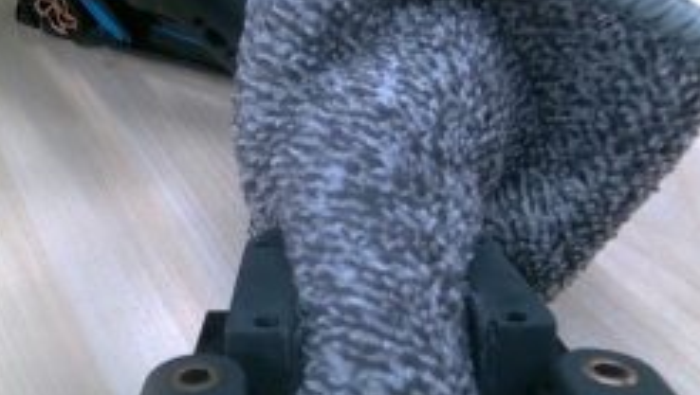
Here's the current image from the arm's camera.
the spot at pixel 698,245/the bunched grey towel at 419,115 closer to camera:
The bunched grey towel at 419,115.
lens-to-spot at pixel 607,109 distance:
9.2 centimetres.
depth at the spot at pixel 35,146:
17.6 centimetres.
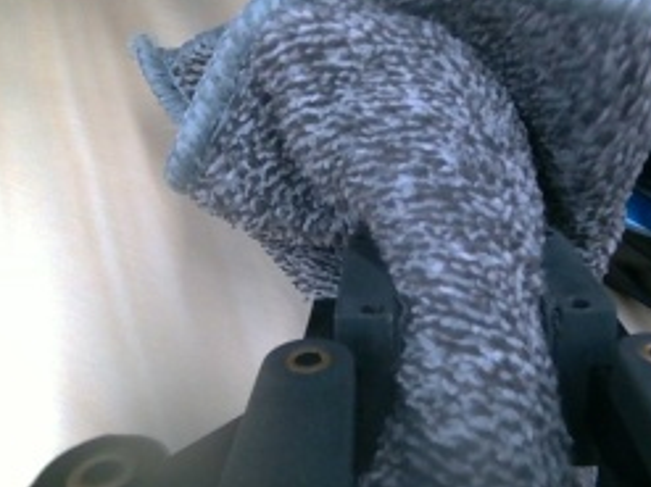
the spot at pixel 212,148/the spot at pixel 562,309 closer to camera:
The spot at pixel 562,309.
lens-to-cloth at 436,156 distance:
8.0 centimetres.
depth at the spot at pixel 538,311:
7.4 centimetres.
